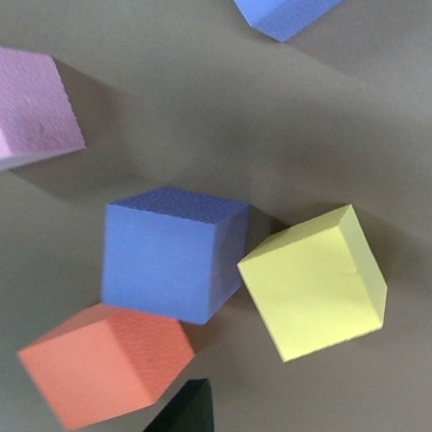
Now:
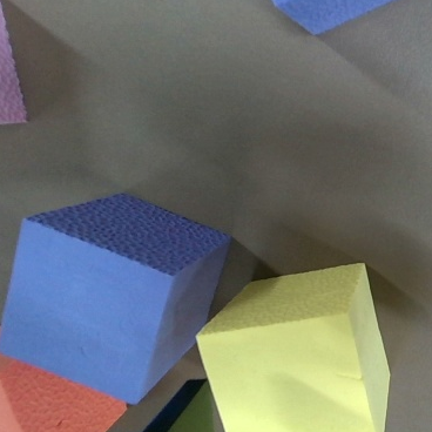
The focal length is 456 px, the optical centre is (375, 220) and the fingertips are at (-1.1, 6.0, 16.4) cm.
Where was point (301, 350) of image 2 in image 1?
[311, 259]
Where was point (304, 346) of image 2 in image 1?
[313, 256]
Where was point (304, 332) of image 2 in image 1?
[311, 246]
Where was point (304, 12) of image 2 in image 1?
[271, 27]
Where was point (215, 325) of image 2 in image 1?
[250, 255]
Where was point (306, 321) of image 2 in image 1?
[311, 237]
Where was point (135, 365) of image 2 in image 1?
[199, 296]
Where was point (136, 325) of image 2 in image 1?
[195, 266]
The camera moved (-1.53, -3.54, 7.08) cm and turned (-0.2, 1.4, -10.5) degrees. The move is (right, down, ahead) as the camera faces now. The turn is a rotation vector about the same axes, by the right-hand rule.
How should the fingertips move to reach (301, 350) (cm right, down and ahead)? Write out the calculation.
In image 1: (311, 259)
Lens distortion: small
With the camera's turn undone = (311, 259) rotated by (0.2, -1.4, 10.5) degrees = (294, 244)
Parallax in y = 244 − 350 = -106 px
Pixels from centre = 244 − 220 = 24 px
Depth = (focal length × move down − pixels from centre × move ahead) / parallax = (456 × (-3.54) − 24 × 7.08) / (-106) = (-1614.24 − 169.92) / (-106) = -1784.16 / (-106) = 16.8 cm
Right of the camera = (x − centre x) × depth / focal length = (301 − 375) × 16.8 / 456 = -2.7 cm
Down from the camera = (y − centre y) × depth / focal length = (350 − 220) × 16.8 / 456 = 4.8 cm
Offset = (right, down, depth) − fingertips = (-2.7, 4.8, 16.8) − (-1.1, 6.0, 16.4) = (-1.6, -1.2, 0.4) cm
Would the fingertips close on that exact spot? maybe
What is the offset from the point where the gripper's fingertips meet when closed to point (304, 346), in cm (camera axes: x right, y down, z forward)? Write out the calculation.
In image 1: (313, 256)
Lens distortion: small
With the camera's turn undone = (313, 256) rotated by (0.2, -1.4, 10.5) degrees = (296, 242)
Parallax in y = 242 − 346 = -104 px
Pixels from centre = 242 − 220 = 22 px
Depth = (focal length × move down − pixels from centre × move ahead) / parallax = (456 × (-3.54) − 22 × 7.08) / (-104) = (-1614.24 − 155.76) / (-104) = -1770 / (-104) = 17.0 cm
Right of the camera = (x − centre x) × depth / focal length = (304 − 375) × 17.0 / 456 = -2.6 cm
Down from the camera = (y − centre y) × depth / focal length = (346 − 220) × 17.0 / 456 = 4.7 cm
Offset = (right, down, depth) − fingertips = (-2.6, 4.7, 17.0) − (-1.1, 6.0, 16.4) = (-1.5, -1.3, 0.6) cm
Would the fingertips close on that exact spot? maybe
